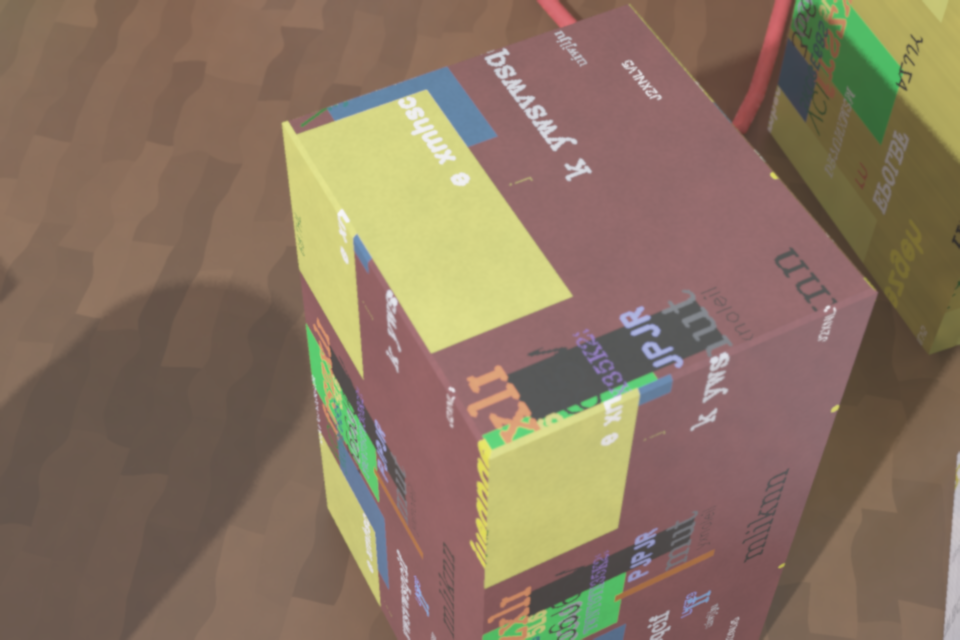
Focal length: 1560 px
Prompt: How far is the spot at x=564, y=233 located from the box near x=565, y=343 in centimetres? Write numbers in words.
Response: Two centimetres.

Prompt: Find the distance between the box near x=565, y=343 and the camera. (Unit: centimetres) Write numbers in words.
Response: Twenty-four centimetres.

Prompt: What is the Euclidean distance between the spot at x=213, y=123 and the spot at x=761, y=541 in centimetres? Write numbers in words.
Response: Twenty-two centimetres.

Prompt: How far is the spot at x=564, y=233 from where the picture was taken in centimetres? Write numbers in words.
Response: Twenty-six centimetres.

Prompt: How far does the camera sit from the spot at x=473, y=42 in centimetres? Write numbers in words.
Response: Forty-seven centimetres.

